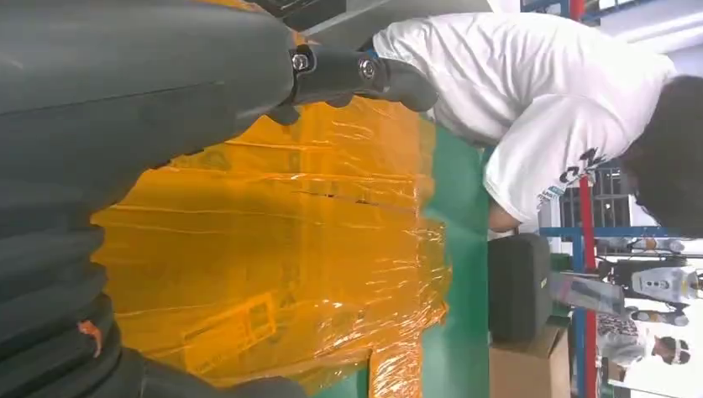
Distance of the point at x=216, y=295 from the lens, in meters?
0.247 meters
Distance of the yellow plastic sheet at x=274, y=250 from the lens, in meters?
0.290 meters
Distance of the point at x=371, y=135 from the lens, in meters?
0.421 meters
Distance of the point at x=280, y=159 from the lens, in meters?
0.302 meters
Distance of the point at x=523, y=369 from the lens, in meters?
0.722 meters
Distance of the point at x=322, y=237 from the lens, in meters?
0.339 meters
